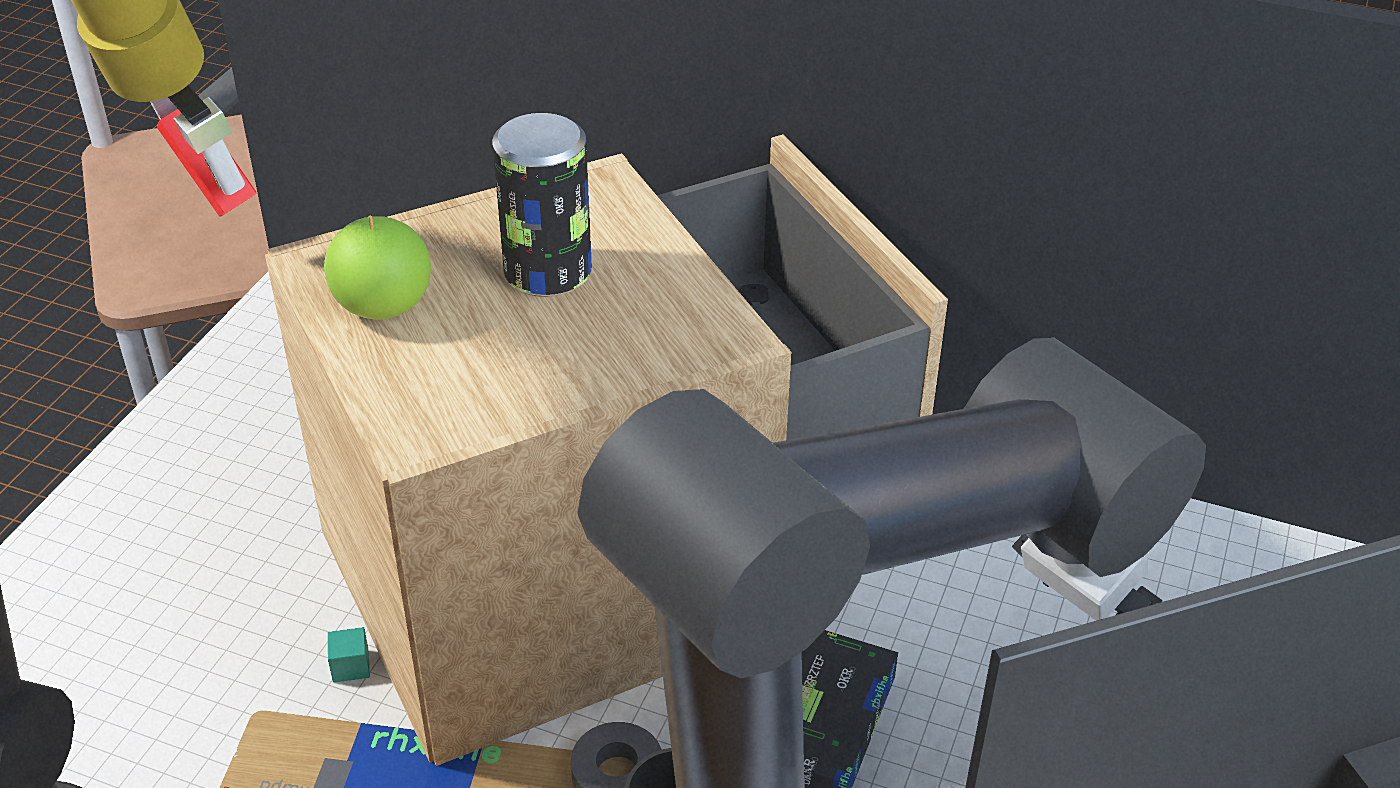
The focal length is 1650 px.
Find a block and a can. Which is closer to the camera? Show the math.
Block: pixel (348, 654), depth ≈ 131.9 cm
Can: pixel (543, 203), depth ≈ 116.1 cm
Depths: 116.1 < 131.9
Closer: can
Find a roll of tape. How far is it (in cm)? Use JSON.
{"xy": [606, 748], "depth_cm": 127.0}
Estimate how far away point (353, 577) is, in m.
1.36
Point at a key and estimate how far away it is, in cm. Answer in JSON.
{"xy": [755, 295], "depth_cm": 145.3}
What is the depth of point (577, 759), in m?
1.26
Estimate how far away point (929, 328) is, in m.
1.26
